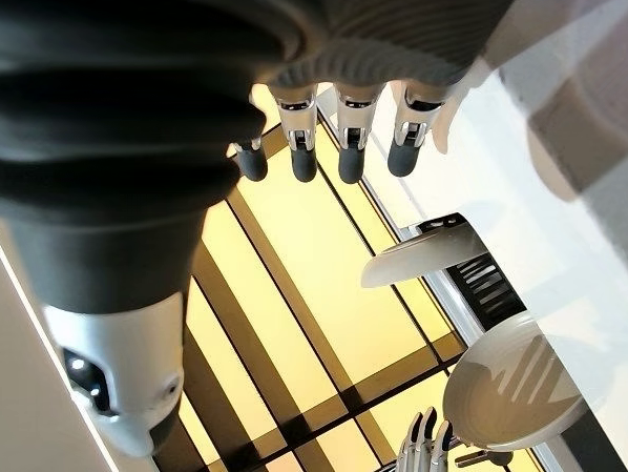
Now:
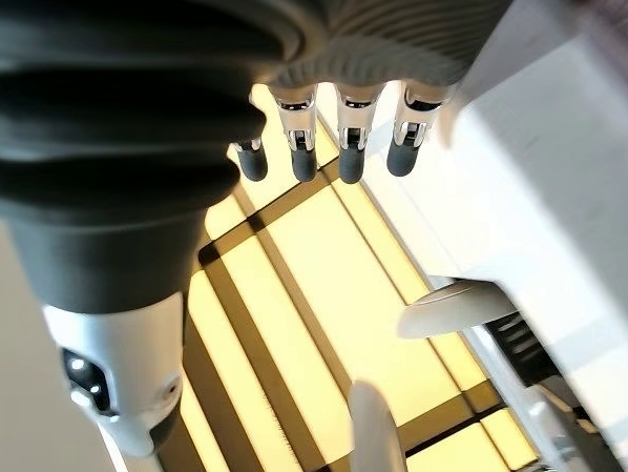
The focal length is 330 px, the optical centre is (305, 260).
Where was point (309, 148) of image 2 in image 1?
on the gripper
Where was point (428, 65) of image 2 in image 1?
on the gripper
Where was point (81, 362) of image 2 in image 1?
on the gripper
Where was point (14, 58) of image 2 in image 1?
on the gripper
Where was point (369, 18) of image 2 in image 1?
on the gripper
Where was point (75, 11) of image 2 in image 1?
on the gripper
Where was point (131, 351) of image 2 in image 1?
on the gripper
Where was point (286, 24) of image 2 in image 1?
on the gripper
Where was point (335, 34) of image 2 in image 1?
on the gripper
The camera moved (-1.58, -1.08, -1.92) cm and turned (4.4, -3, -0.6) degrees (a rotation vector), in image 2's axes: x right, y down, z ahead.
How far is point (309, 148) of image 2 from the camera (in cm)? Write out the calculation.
Match in image 1: it moves with the camera, so can't triangulate
Depth by eye ~ 16.3 cm
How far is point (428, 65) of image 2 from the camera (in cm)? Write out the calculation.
Match in image 1: it moves with the camera, so can't triangulate
Depth by eye ~ 7.9 cm
